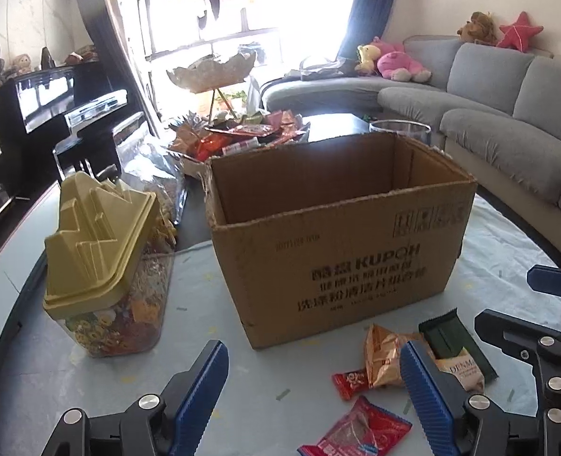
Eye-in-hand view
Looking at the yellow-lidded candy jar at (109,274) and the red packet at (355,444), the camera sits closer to the red packet.
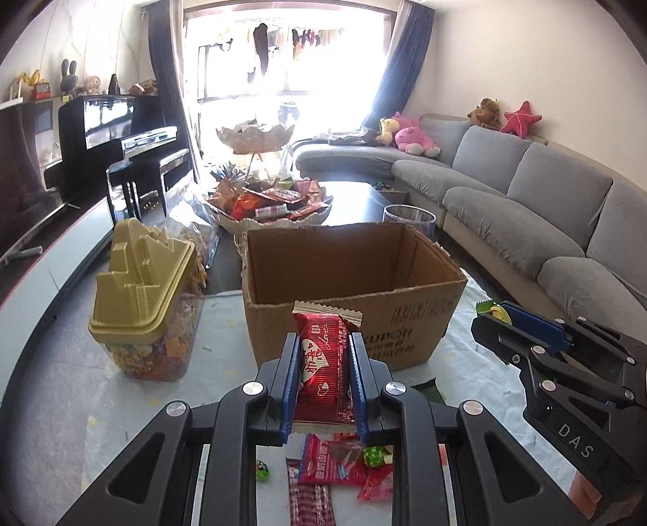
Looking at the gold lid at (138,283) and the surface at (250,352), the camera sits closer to the gold lid at (138,283).
